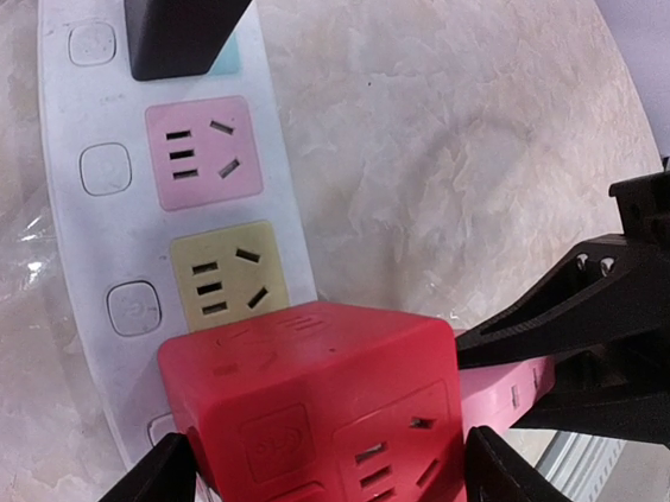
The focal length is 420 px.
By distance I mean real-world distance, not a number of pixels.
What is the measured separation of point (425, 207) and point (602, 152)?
24.1cm

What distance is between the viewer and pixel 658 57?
39.6 centimetres

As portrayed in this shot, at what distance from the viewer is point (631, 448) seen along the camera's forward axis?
357 mm

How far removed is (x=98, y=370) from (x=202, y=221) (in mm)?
55

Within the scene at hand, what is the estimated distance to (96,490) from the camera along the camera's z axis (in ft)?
0.406

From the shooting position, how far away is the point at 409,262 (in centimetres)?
19.9

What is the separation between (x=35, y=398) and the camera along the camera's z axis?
4.58 inches

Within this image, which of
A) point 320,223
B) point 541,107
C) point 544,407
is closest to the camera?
point 544,407

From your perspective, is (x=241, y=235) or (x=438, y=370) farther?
(x=241, y=235)

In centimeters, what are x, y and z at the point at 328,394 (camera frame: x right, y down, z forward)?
(-0.1, 2.6, 7.4)

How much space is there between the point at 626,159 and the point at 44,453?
50.3 cm

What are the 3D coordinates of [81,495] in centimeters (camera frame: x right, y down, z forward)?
(-9.6, 9.4, 12.1)

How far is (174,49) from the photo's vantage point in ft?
0.329

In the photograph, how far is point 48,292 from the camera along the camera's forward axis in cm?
12.2

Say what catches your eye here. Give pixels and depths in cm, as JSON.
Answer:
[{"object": "red plug", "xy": [320, 421], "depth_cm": 7.3}, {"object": "socket", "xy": [64, 232], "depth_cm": 10.2}, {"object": "black block", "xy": [193, 14], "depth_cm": 8.8}]

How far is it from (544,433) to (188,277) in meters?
0.273

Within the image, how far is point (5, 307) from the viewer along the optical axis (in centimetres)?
11.3
